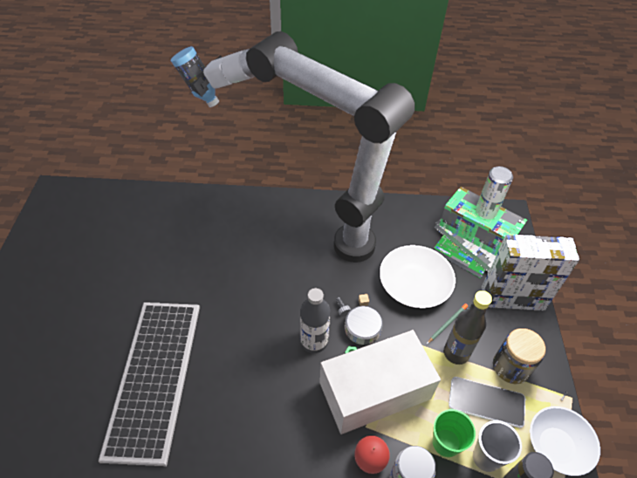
What's the depth to the cup near (453, 433) in centimetres?
109.2 centimetres.
How far from the camera would you say the can near (494, 193) is in centimetres?
122.8 centimetres.
The jar near (412, 472) — depth in centimetres?
94.3 centimetres.
Checking: how far is the bowl near (565, 440) from my camera right now in centimetres?
108.7 centimetres.
depth of pixel (280, 354)
(in centimetres)
119.7 centimetres.
If I'm looking through this camera, how far away is pixel (158, 351) in centimetres?
117.9 centimetres.
So how far away from us is pixel (571, 352) in this picture in centimetres?
204.5 centimetres.
